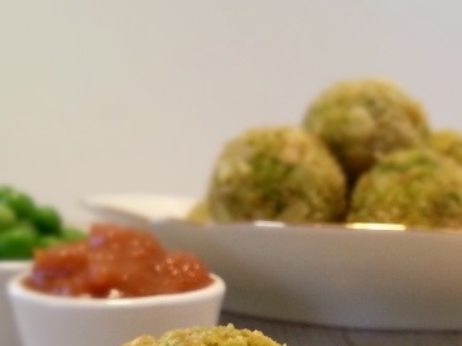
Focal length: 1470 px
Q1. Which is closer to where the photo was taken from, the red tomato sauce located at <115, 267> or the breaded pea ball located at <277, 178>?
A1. It's the red tomato sauce.

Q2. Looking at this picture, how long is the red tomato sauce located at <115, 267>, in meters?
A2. Roughly 0.048 m.

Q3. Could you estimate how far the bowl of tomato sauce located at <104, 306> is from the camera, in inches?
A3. The bowl of tomato sauce located at <104, 306> sits about 15.4 in away.

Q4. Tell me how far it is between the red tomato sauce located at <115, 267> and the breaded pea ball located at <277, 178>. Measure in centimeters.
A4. About 9.0 cm apart.

